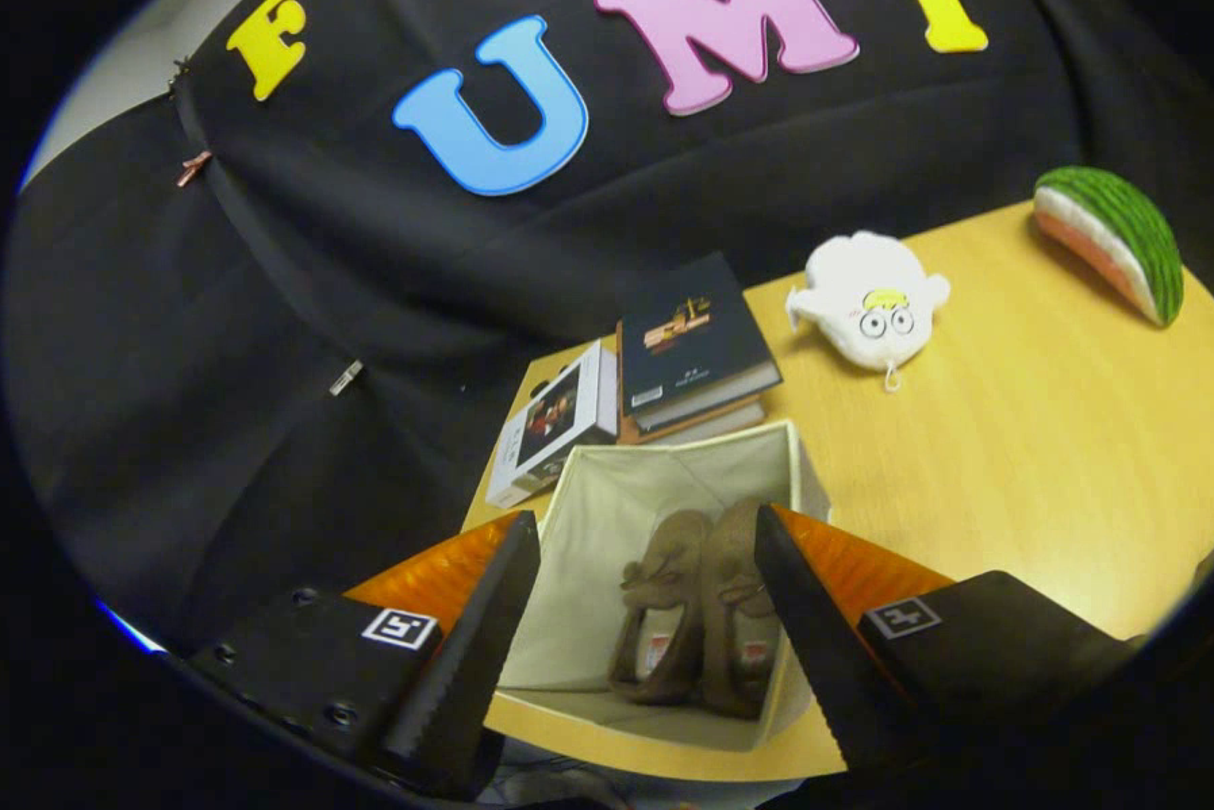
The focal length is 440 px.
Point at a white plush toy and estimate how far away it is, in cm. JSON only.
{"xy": [868, 299], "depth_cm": 43.4}
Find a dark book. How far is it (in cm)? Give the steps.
Position in the image: (694, 349)
Opposite edges: (620, 373), (752, 315)
Span in pixels = √((752 - 620)² + (373 - 315)²) = 144 px
Real span ≈ 16.9 cm
Depth = focal length × real span / span in pixels = 440 × 16.9 / 144 = 51.6 cm
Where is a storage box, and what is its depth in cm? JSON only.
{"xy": [627, 484], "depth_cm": 38.2}
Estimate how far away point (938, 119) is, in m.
0.568
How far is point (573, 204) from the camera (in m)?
0.738
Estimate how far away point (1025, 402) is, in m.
0.326
